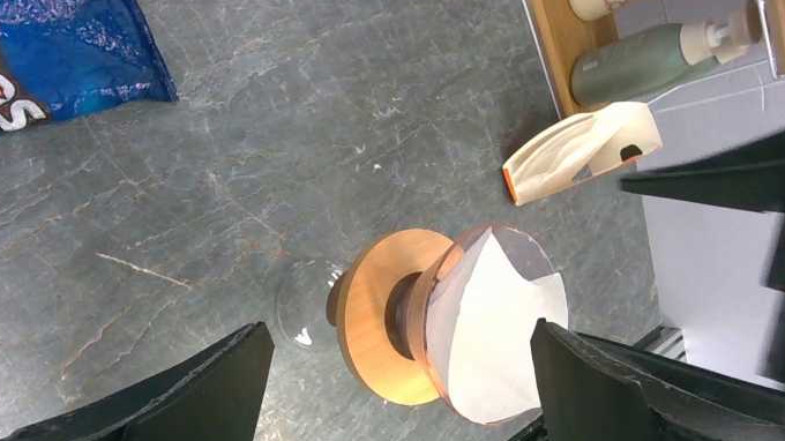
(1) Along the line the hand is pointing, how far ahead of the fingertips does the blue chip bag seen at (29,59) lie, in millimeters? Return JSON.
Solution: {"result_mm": 218}
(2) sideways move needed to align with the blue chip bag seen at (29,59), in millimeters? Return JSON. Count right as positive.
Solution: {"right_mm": -233}
